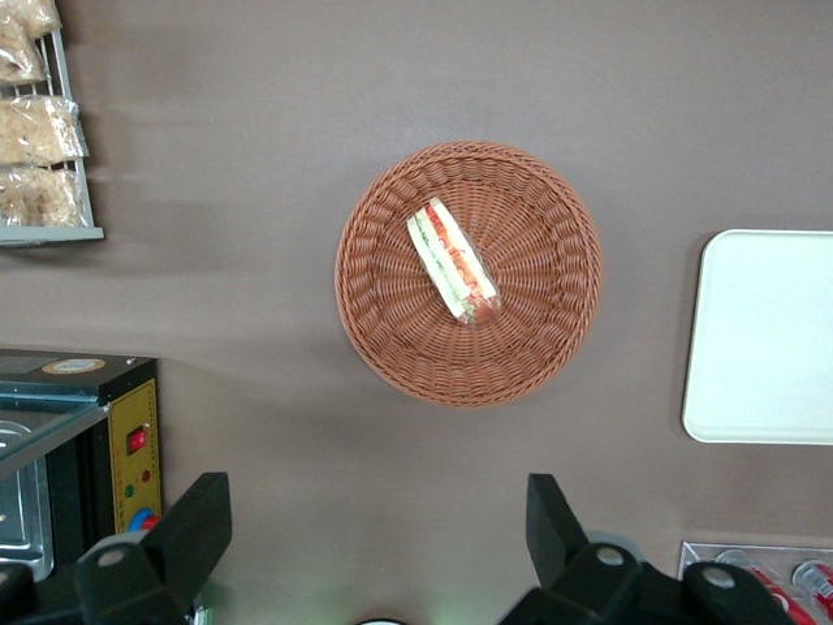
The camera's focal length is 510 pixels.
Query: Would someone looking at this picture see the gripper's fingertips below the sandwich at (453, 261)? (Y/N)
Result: Y
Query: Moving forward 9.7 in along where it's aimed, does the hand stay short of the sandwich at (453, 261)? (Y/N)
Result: Y
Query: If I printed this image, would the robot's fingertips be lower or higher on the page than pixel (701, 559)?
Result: higher
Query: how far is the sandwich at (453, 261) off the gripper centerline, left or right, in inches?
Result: 2 in to the right
